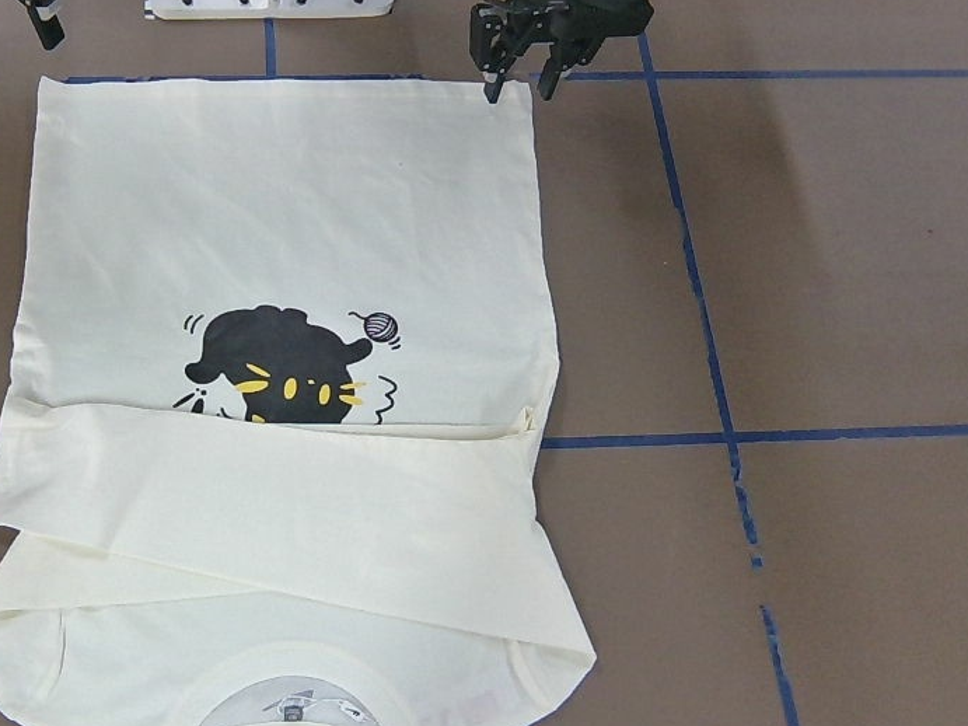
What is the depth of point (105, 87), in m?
0.986
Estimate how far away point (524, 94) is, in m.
0.999
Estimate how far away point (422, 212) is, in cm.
93.9
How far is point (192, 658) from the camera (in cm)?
75.8
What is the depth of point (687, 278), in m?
0.925
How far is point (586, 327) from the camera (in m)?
0.894
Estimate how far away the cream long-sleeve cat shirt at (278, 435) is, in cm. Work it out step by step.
Edges: (7, 435), (548, 435)
Actual span ≈ 45.7 cm
Span in pixels = 548 - 7 = 541 px
Focal length ≈ 970 px
Distance = focal length · actual span / span in pixels = 970 · 45.7 / 541 = 81.9 cm
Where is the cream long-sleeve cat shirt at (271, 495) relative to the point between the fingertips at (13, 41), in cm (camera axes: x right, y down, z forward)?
21.4, 37.9, 0.9
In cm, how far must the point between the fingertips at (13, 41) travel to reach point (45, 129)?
15.2
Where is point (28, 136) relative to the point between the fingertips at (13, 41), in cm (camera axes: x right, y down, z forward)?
-3.7, 4.9, 15.5
